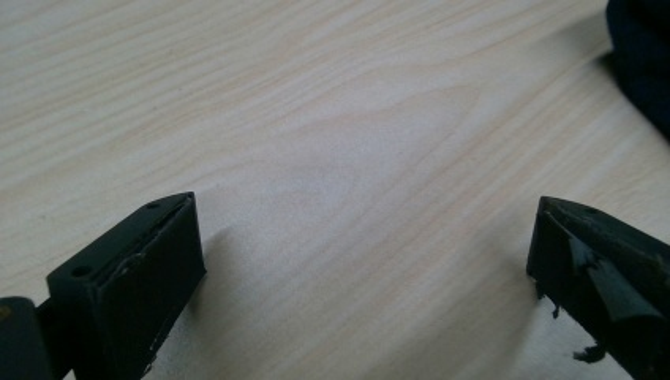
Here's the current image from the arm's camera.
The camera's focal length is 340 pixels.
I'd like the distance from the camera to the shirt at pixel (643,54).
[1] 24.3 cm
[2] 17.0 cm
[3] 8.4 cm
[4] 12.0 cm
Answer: [4] 12.0 cm
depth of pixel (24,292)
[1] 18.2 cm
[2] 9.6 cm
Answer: [2] 9.6 cm
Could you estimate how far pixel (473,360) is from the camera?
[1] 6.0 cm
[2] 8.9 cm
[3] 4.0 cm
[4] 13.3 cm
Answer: [2] 8.9 cm
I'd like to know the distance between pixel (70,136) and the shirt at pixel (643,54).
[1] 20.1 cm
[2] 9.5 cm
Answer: [1] 20.1 cm
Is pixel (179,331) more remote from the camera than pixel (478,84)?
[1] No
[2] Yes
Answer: [1] No
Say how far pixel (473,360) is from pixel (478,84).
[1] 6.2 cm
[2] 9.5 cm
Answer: [2] 9.5 cm
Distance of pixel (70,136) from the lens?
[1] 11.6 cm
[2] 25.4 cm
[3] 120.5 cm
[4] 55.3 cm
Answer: [1] 11.6 cm
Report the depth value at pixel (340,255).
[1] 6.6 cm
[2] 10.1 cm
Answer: [2] 10.1 cm
